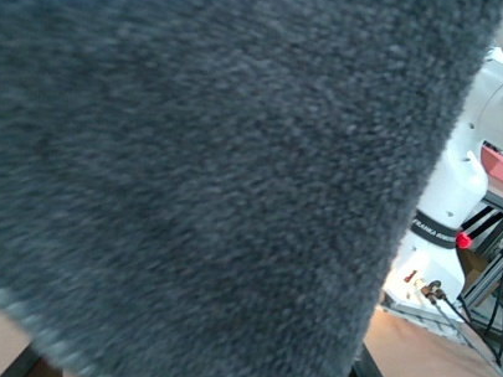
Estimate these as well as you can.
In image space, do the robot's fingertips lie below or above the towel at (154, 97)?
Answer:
below
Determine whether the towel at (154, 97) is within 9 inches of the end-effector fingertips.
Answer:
yes
